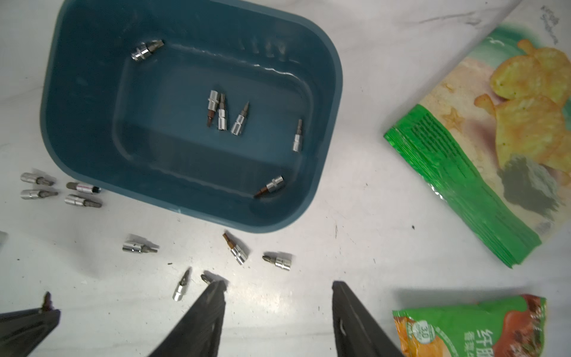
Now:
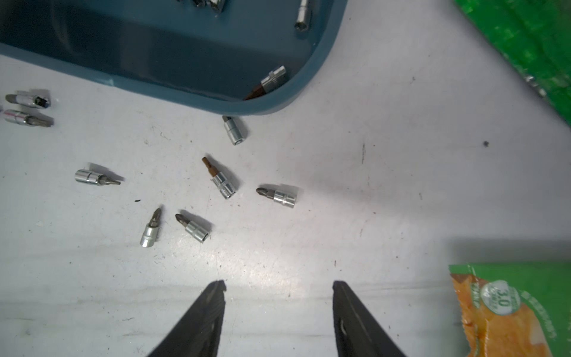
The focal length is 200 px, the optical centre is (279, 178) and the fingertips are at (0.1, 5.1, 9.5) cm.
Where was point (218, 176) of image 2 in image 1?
[235, 248]
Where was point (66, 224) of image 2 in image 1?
[107, 282]
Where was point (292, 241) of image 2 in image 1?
[288, 293]
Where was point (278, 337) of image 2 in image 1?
out of view
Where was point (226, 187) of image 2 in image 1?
[241, 256]
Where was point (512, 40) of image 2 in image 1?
[423, 167]
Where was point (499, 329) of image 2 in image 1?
[424, 353]
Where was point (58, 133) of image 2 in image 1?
[106, 211]
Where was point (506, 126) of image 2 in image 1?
[424, 217]
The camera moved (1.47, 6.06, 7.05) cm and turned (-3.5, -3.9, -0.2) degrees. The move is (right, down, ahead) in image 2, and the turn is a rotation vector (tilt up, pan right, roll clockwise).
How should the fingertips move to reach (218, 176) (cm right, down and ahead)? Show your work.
In image 1: (235, 248)
Lens distortion: small, but non-square pixels can throw off triangulation
Depth ≈ 16.1 cm
Right of the camera = (x − centre x) × depth ÷ focal length = (218 − 279) × 16.1 ÷ 200 = -4.9 cm
Down from the camera = (y − centre y) × depth ÷ focal length = (176 − 178) × 16.1 ÷ 200 = -0.2 cm
Offset = (right, down, depth) − fingertips = (-4.9, -0.2, 16.1) − (0.1, 5.1, 9.5) = (-5.0, -5.3, 6.6) cm
Between the fingers? no
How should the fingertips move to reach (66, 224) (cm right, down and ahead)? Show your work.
In image 1: (107, 282)
Lens distortion: small
With the camera's turn undone = (107, 282) rotated by (3.5, 3.9, 0.2) degrees = (133, 261)
Disparity in x = 133 − 66 = 67 px
Pixels from centre = 133 − 279 = -146 px
Depth = (focal length × move right − pixels from centre × move ahead) ÷ disparity = (200 × 1.47 − (-146) × 7.05) ÷ 67 = (294 − (-1029.3)) ÷ 67 = 1323.3 ÷ 67 = 19.8 cm
Right of the camera ≈ -21.2 cm
Down from the camera ≈ 4.2 cm
Offset = (right, down, depth) − fingertips = (-21.2, 4.2, 19.8) − (0.1, 5.1, 9.5) = (-21.3, -0.9, 10.3) cm
Between the fingers? no
